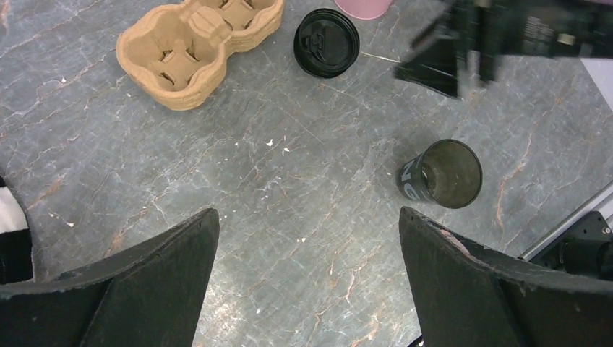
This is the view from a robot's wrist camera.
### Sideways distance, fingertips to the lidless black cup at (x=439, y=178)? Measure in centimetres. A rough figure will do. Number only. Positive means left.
-19

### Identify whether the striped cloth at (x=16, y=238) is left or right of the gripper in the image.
left

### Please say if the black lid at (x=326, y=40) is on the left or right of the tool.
right

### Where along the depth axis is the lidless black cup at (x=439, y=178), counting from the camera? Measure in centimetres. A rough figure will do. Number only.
46

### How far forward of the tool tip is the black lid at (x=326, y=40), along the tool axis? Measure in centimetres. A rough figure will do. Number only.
36

